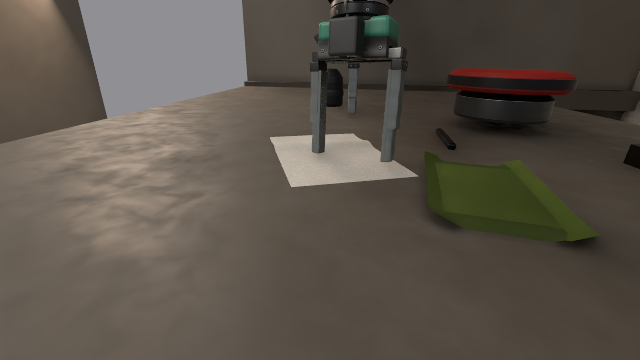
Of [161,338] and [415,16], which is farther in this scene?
[415,16]

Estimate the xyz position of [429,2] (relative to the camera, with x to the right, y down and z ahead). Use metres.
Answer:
(0.453, -0.735, 1.223)

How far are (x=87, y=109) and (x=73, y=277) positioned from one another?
2333mm

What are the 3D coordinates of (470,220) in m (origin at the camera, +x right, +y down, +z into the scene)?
(0.115, 0.031, 0.225)

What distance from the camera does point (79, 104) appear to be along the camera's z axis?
189.5 cm

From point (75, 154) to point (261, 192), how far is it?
0.273m

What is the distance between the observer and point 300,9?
1274 mm

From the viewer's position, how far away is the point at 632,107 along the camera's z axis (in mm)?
1257

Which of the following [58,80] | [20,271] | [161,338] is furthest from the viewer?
[58,80]

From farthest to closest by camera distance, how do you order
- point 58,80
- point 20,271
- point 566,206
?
point 58,80 → point 566,206 → point 20,271

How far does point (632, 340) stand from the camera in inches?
5.25

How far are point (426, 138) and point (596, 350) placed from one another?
38.6cm

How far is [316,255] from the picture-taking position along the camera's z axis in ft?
0.614

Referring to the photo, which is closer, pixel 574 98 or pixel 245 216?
pixel 245 216

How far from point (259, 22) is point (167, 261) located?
4.475ft

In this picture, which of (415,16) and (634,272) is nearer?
(634,272)

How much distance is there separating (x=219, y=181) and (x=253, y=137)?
18.4 cm

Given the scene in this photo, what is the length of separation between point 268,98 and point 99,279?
84.3 cm

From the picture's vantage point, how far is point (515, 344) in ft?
0.427

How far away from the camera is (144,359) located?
0.121 meters

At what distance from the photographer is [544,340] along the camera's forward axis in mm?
132

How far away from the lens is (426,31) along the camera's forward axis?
126.3 centimetres

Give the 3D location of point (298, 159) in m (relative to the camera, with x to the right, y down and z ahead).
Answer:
(-0.027, -0.025, 0.367)
